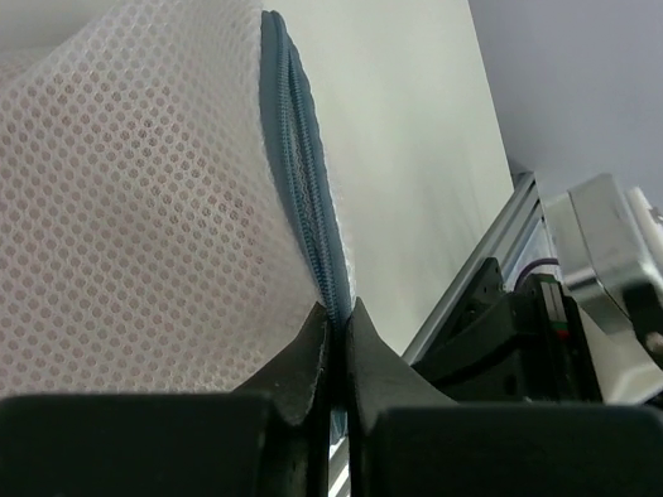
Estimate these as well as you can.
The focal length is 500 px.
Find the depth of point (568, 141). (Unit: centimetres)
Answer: 63.8 centimetres.
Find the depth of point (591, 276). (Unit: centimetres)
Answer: 14.1 centimetres.
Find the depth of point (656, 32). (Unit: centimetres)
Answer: 52.3 centimetres.
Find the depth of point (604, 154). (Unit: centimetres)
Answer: 62.2 centimetres.
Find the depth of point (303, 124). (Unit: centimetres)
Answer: 14.0 centimetres.
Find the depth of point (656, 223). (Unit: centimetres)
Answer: 14.6 centimetres.
